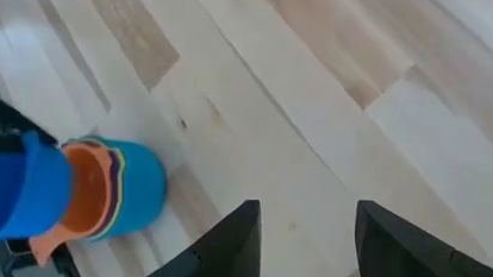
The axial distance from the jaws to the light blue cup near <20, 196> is 99 mm.
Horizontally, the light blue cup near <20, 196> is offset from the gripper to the left.
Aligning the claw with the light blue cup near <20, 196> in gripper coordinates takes 154 mm left and 43 mm down.
